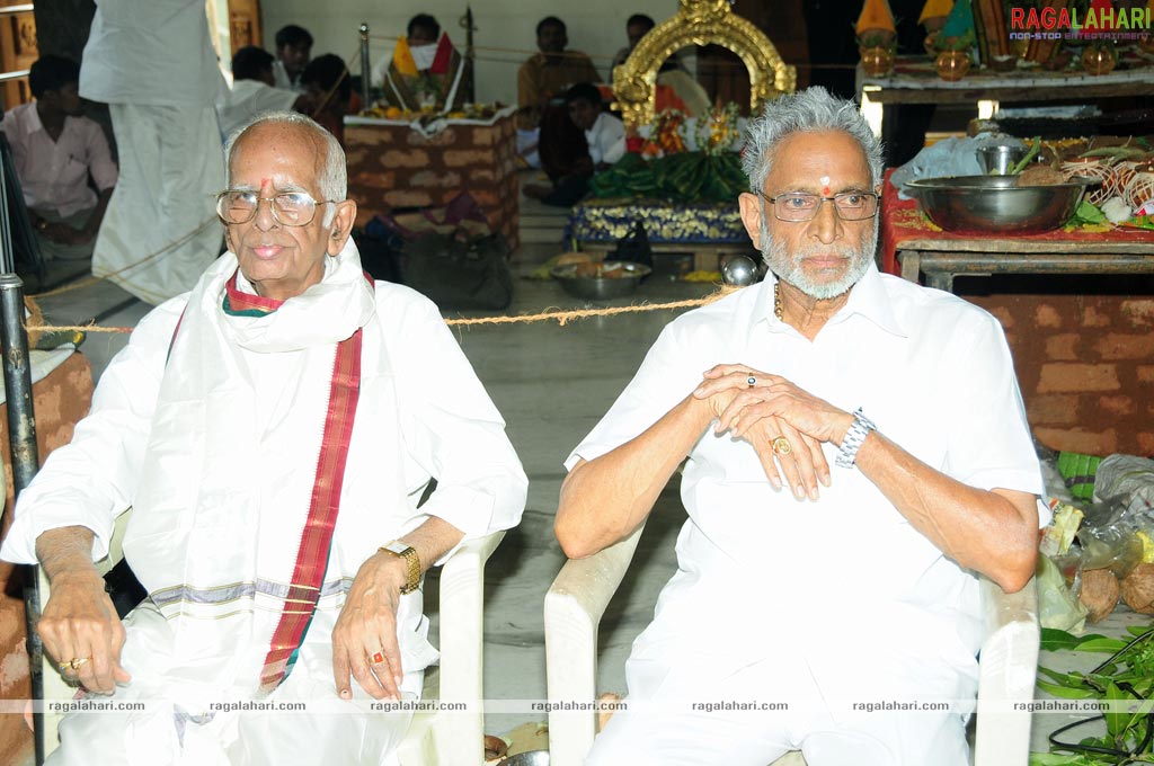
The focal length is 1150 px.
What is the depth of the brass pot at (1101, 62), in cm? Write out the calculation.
Endpoints: (1081, 60), (1116, 60)
Real size: about 16.4 cm
Size in pixels = 1116 - 1081 = 35 px
Distance from the camera = focal length * real size / size in pixels = 1150 * 16.4 / 35 = 538.9 cm
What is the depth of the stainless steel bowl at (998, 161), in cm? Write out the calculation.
Endpoints: (976, 155), (1025, 155)
Real size: about 16.9 cm
Size in pixels = 1025 - 976 = 49 px
Distance from the camera = focal length * real size / size in pixels = 1150 * 16.9 / 49 = 396.6 cm
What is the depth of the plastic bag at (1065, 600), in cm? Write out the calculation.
Endpoints: (1048, 556), (1055, 630)
Real size: about 21.1 cm
Size in pixels = sqrt((1055 - 1048)^2 + (630 - 556)^2) = 74 px
Distance from the camera = focal length * real size / size in pixels = 1150 * 21.1 / 74 = 327.9 cm
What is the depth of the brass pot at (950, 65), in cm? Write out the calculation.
Endpoints: (934, 64), (970, 64)
Real size: about 16.9 cm
Size in pixels = 970 - 934 = 36 px
Distance from the camera = focal length * real size / size in pixels = 1150 * 16.9 / 36 = 539.9 cm
